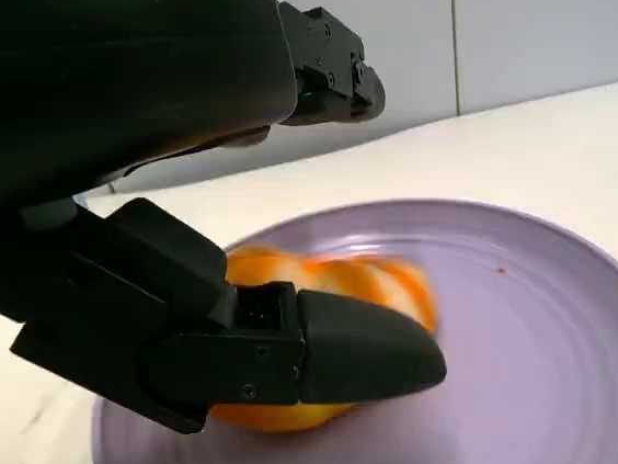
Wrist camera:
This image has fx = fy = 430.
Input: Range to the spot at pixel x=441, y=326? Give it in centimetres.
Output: About 18 centimetres.
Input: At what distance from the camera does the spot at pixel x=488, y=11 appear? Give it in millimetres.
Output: About 394 millimetres.
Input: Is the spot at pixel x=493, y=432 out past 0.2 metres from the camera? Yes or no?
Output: No.
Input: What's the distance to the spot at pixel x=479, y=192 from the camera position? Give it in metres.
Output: About 0.29 metres.
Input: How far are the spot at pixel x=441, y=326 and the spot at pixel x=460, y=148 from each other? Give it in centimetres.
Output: About 23 centimetres.
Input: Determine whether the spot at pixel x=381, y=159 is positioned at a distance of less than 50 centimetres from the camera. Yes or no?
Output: Yes.
